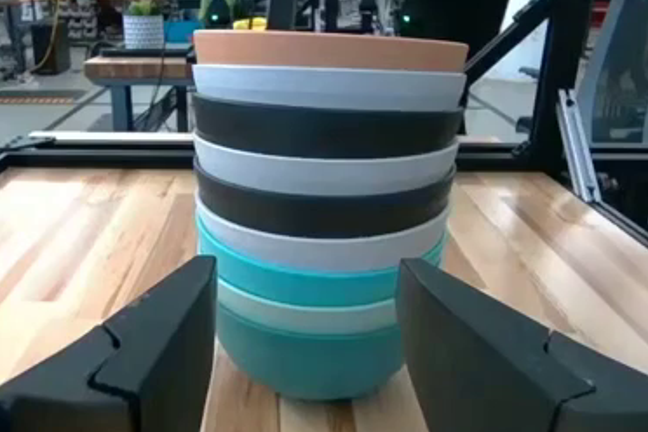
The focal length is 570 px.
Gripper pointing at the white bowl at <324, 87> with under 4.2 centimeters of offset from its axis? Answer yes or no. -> yes
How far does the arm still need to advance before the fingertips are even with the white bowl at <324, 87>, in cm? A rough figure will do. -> 14 centimeters
